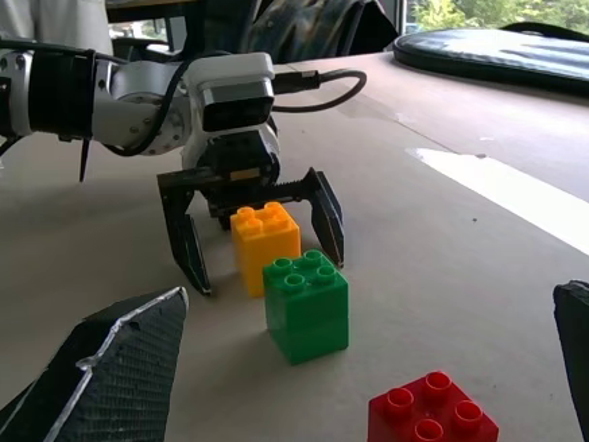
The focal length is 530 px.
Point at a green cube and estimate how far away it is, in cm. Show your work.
Location: (305, 289)
Edge pixels: (303, 257), (311, 359)
Apparent size = √((311 − 303)² + (359 − 257)²) = 102 px
True size ≈ 4.7 cm
Depth = focal length × true size / apparent size = 530 × 4.7 / 102 = 24.4 cm
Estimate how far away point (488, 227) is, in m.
0.35
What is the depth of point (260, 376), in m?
0.24
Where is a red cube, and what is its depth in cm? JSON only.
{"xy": [431, 438], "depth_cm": 15.6}
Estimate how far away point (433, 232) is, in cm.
34.3
